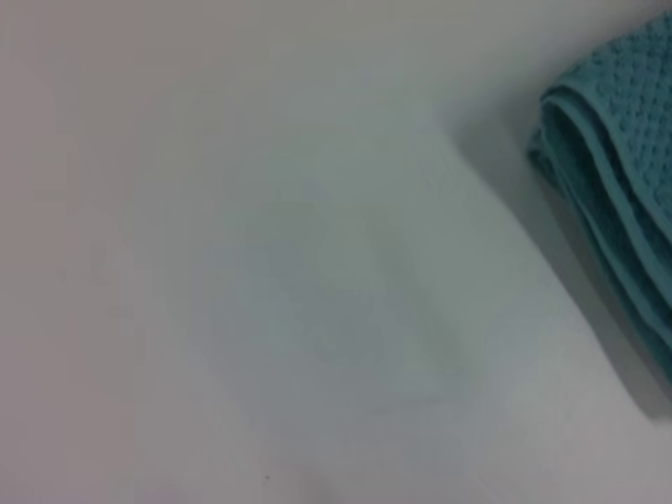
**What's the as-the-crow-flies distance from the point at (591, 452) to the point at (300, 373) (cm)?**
around 12.4 centimeters

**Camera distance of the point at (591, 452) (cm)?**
around 26.8 centimeters

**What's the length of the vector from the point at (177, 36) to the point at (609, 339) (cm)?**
around 22.4 centimeters

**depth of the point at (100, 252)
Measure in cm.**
around 27.0 centimeters

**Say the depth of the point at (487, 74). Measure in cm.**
around 28.0 centimeters

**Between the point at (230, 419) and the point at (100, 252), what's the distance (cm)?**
around 8.8 centimeters

